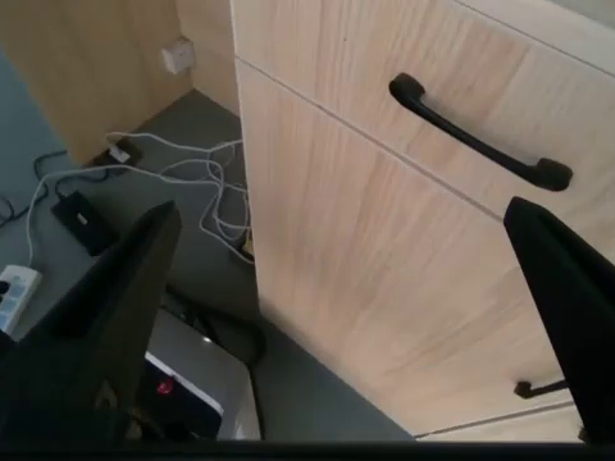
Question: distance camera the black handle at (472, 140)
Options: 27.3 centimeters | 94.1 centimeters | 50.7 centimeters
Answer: 27.3 centimeters

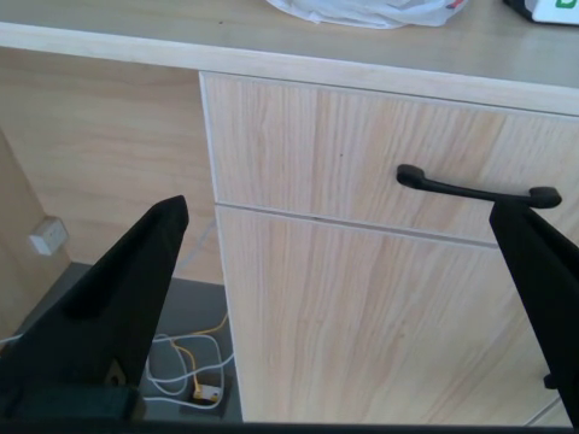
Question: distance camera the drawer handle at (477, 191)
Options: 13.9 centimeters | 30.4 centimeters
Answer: 30.4 centimeters

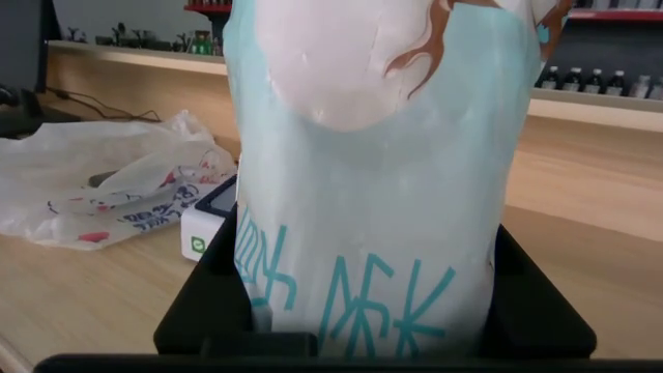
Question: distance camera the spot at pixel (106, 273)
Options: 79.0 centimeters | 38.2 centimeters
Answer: 38.2 centimeters

